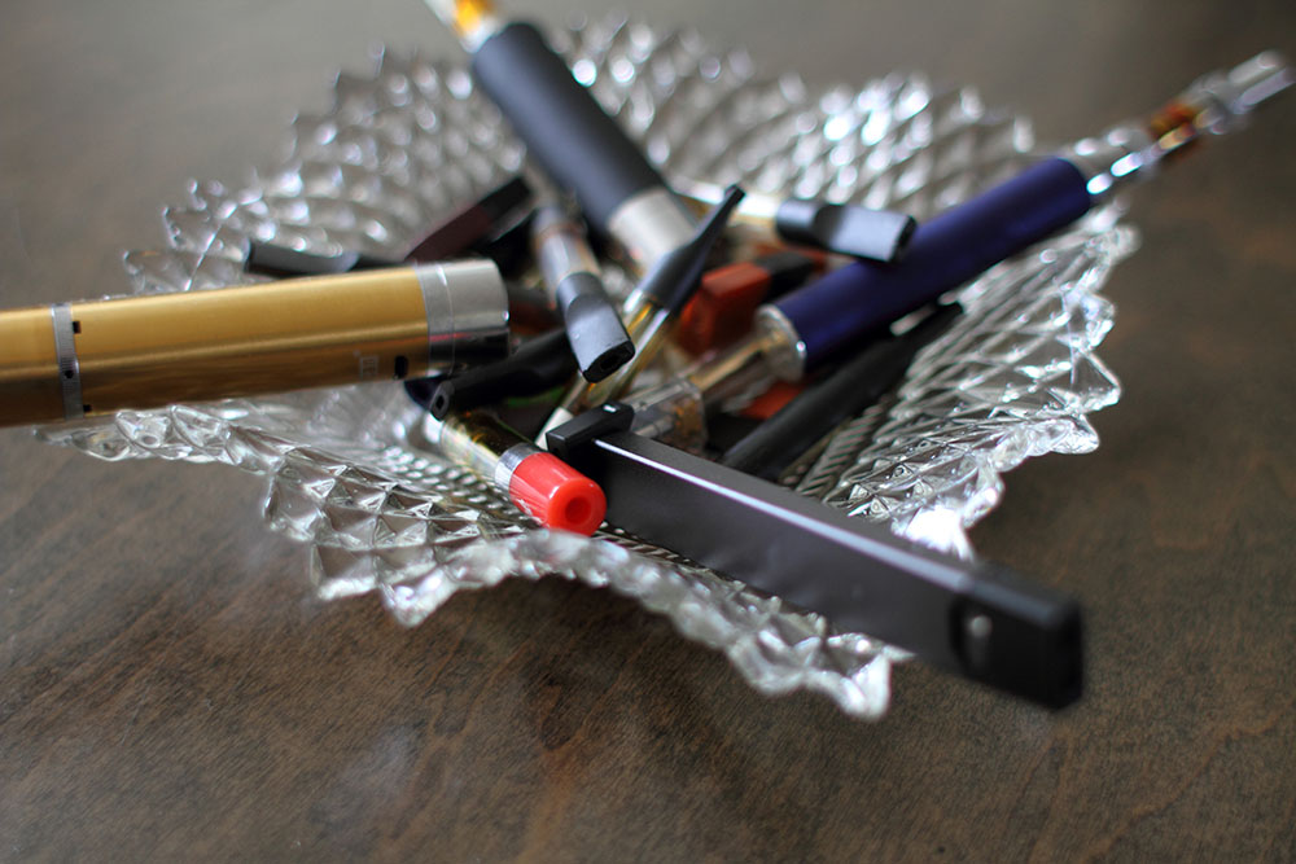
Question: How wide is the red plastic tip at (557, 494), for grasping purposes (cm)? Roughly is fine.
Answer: Around 1 cm, I'd say.

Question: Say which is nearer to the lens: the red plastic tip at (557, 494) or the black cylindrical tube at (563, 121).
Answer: It's the red plastic tip.

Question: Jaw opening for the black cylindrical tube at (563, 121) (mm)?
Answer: Maybe 16 mm.

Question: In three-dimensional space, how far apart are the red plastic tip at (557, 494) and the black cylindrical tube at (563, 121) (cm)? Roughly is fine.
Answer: That's roughly 11 cm.

